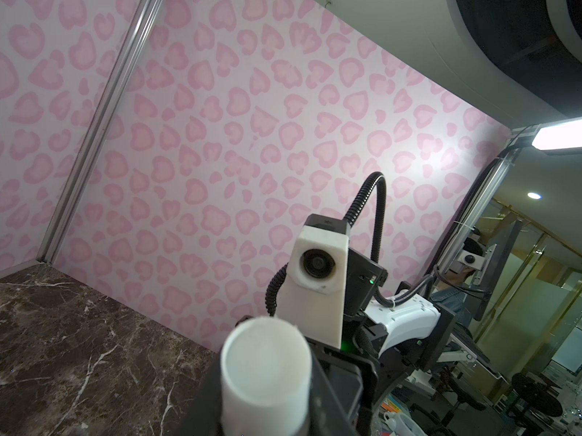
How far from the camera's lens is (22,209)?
1.629 feet

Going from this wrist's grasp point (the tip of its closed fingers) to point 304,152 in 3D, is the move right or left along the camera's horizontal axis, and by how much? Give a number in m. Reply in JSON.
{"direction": "right", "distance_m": 0.045}

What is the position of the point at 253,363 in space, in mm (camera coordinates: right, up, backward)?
(-10, -35, -63)

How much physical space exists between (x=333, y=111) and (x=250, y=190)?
31.8 cm

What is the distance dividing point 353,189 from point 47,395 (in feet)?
2.589

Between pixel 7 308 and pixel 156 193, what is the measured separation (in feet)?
1.258

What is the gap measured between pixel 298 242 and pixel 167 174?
63.3 centimetres

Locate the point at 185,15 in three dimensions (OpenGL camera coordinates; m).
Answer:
(-0.278, 0.497, -0.611)

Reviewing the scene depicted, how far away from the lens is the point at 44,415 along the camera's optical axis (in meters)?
0.343

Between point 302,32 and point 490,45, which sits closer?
point 302,32

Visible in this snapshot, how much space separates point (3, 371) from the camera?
0.352 metres

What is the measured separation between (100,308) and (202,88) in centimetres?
60.4

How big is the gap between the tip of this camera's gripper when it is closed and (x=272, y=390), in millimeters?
37

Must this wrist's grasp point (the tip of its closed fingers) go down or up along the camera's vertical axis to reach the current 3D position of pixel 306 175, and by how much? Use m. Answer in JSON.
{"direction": "up", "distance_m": 0.168}

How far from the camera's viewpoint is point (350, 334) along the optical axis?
281 millimetres

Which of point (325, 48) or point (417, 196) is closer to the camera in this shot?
point (325, 48)

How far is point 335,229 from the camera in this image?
0.167m

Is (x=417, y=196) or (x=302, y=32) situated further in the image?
(x=417, y=196)

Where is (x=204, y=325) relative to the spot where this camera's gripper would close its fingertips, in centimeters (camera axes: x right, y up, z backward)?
(-26.3, -26.3, -64.6)

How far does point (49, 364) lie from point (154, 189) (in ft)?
1.391

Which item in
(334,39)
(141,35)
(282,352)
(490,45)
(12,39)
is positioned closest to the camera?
(282,352)

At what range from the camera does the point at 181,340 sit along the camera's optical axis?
0.646 metres

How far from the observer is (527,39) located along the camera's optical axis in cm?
185.9

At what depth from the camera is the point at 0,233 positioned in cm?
47.0

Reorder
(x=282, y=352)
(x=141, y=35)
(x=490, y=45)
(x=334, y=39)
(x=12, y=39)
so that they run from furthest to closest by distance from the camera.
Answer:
(x=490, y=45), (x=334, y=39), (x=141, y=35), (x=12, y=39), (x=282, y=352)

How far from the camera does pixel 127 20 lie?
0.554 metres

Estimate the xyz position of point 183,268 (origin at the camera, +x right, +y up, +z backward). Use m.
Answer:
(-0.327, -0.143, -0.707)
